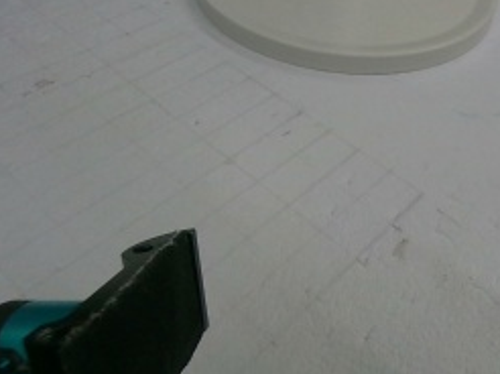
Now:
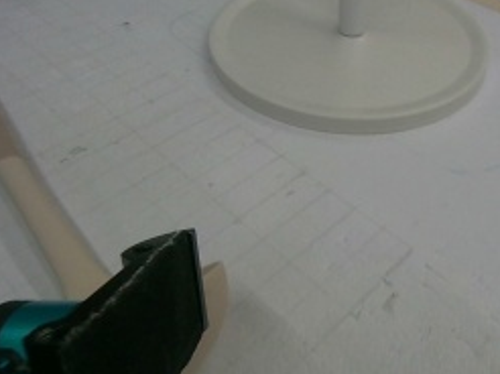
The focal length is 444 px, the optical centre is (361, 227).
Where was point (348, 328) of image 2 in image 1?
[355, 275]
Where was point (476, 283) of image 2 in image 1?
[492, 229]
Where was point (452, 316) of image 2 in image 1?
[468, 263]
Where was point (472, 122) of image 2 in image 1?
[481, 66]
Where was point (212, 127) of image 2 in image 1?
[197, 62]
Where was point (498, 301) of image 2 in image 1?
out of view
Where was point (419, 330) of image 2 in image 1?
[433, 277]
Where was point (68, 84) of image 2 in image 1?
[30, 12]
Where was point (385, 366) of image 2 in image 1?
[397, 316]
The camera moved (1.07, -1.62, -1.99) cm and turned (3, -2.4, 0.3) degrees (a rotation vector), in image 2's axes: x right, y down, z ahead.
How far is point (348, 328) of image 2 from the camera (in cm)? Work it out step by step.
In image 1: (355, 275)
Lens distortion: small
Corrected for the turn = (355, 275) rotated by (-3, 2.4, -0.3) degrees = (374, 299)
Disparity in y = 299 - 328 = -29 px
Pixels from centre = 299 - 227 = 72 px
Depth = (focal length × move down - pixels from centre × move ahead) / disparity = (444 × (-1.62) - 72 × (-1.99)) / (-29) = (-719.28 - (-143.28)) / (-29) = -576 / (-29) = 19.9 cm
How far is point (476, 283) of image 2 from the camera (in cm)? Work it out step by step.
In image 1: (492, 229)
Lens distortion: small
Corrected for the turn = (492, 229) rotated by (-3, 2.4, -0.3) degrees = (513, 252)
Disparity in x = 513 - 476 = 37 px
Pixels from centre = 513 - 361 = 152 px
Depth = (focal length × move right - pixels from centre × move ahead) / disparity = (444 × 1.07 - 152 × (-1.99)) / 37 = (475.08 - (-302.48)) / 37 = 777.56 / 37 = 21.0 cm
